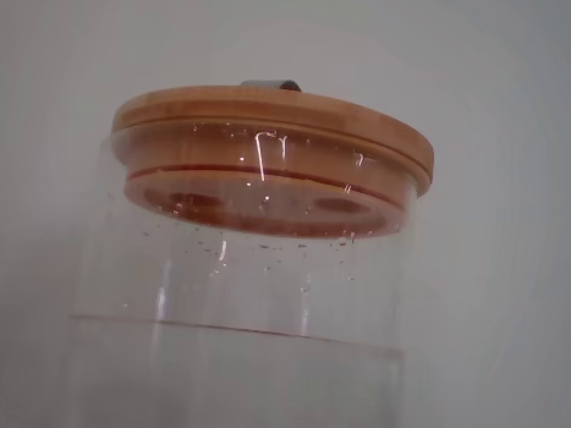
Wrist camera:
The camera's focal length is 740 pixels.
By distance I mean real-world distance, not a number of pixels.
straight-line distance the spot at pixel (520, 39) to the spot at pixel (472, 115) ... 2.8 inches
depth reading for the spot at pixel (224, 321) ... 11.4 inches
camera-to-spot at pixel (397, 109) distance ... 21.8 inches
